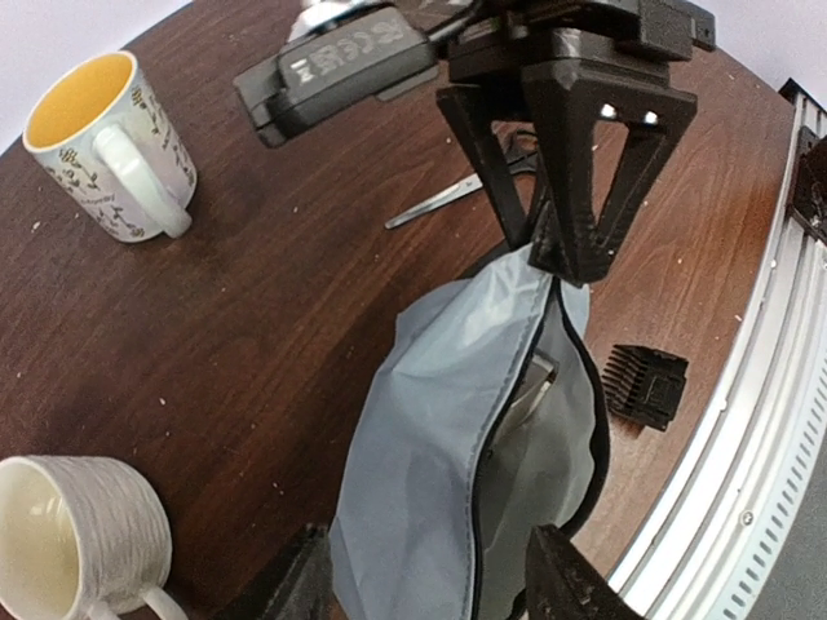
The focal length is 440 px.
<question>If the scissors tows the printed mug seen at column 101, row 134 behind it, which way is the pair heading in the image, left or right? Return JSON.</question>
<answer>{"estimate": "right"}</answer>
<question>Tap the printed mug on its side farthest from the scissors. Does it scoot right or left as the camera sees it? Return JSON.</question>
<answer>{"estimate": "right"}</answer>
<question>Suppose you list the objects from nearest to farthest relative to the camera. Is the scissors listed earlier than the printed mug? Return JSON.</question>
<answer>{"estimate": "no"}</answer>
